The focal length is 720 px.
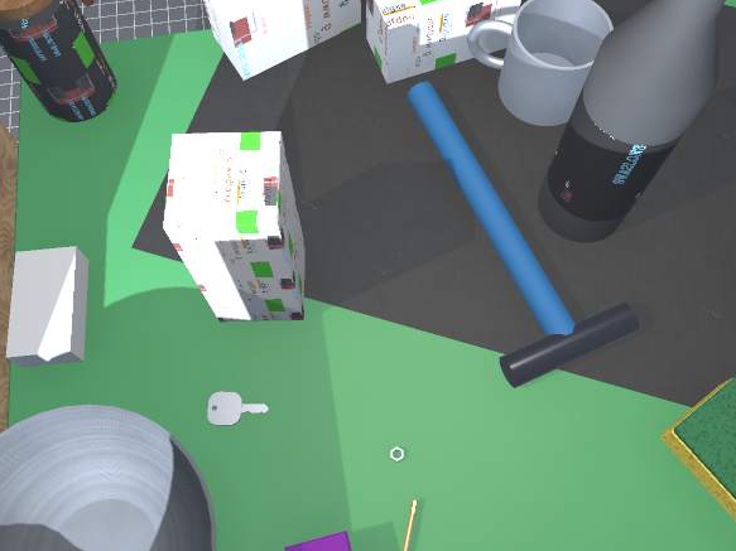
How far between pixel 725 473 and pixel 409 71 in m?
0.43

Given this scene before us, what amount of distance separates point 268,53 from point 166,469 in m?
0.39

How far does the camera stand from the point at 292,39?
678 millimetres

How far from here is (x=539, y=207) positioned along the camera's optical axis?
0.63 m

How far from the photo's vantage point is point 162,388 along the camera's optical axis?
0.57 metres

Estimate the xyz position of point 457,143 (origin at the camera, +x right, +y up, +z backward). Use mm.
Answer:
(78, 116, -630)

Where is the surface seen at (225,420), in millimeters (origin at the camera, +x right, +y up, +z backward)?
(-111, -113, -559)

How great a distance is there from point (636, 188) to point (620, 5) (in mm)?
278

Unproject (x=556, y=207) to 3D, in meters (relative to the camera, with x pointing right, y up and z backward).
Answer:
(0.155, 0.056, -0.595)

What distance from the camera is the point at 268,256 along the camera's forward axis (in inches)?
18.69

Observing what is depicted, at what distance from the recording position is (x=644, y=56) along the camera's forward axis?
431 mm

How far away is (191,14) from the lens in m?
1.83

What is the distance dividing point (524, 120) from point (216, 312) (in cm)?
33.1

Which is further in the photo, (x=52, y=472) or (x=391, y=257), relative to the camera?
(x=391, y=257)

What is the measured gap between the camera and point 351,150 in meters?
0.66

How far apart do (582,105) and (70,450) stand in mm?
442

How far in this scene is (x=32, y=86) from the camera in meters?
0.62

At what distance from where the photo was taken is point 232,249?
1.519ft

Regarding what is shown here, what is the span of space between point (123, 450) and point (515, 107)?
44.5cm

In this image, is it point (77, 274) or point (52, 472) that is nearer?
point (52, 472)
